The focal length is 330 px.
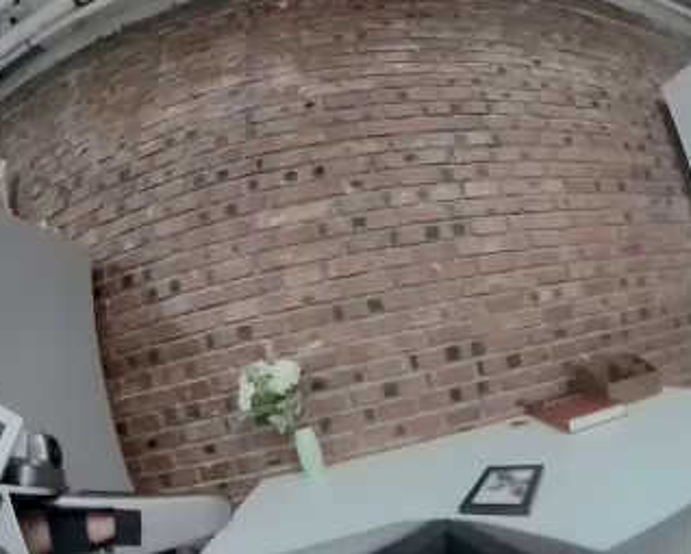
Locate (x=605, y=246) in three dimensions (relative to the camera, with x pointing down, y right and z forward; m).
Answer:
(-0.146, 0.811, 0.858)

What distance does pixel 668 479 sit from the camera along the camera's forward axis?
9.97 inches

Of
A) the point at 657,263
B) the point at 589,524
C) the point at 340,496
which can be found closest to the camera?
the point at 589,524

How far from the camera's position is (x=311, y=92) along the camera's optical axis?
104.3 centimetres

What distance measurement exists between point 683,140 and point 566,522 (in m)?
1.46

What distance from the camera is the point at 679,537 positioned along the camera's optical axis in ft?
0.61

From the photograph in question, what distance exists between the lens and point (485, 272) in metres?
0.88

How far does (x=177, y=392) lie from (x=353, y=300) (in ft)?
1.81

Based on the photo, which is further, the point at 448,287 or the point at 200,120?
the point at 200,120

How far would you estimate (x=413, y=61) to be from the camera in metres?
1.05

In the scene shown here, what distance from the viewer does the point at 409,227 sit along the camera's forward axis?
92.2 cm

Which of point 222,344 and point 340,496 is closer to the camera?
point 340,496

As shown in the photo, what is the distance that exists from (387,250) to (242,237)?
1.307ft

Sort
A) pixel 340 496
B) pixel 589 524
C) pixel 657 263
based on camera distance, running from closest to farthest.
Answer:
pixel 589 524
pixel 340 496
pixel 657 263

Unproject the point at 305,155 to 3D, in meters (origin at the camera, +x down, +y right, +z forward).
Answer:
(-0.347, -0.123, 0.994)

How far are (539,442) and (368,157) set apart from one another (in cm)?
88.3

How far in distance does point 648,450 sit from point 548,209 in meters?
0.77

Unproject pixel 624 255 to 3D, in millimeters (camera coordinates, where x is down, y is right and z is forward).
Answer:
(-127, 894, 845)

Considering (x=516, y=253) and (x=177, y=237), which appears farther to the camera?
(x=177, y=237)

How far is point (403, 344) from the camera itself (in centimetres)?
85.7

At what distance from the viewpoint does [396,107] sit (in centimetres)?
100.7

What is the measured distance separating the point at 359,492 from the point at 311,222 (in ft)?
2.26

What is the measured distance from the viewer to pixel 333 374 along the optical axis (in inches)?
33.84
